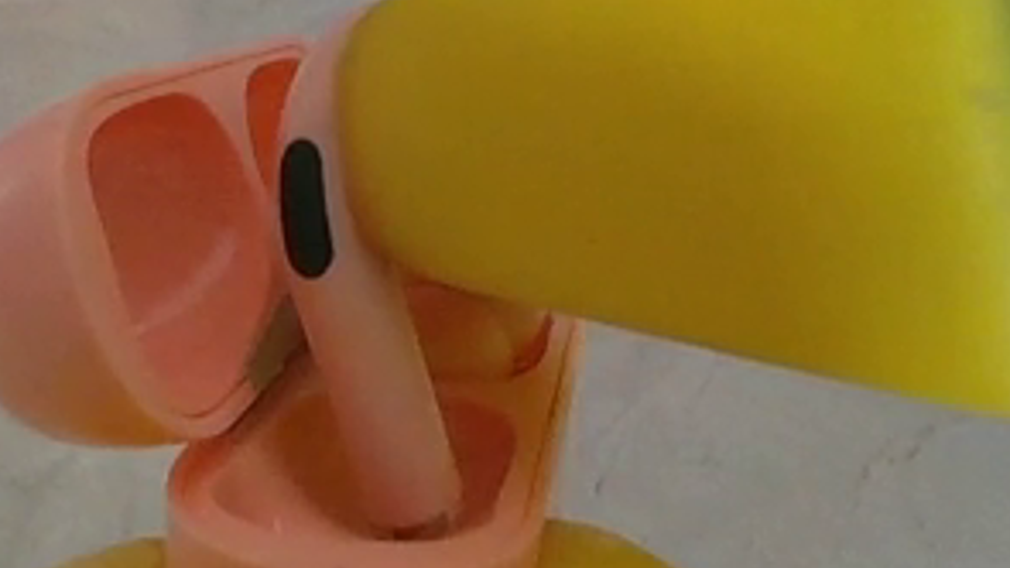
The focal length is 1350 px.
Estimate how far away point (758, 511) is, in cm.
46.6
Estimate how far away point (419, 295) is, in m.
0.096
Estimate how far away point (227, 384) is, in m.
0.079
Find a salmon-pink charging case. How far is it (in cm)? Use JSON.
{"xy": [135, 354], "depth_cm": 6.9}
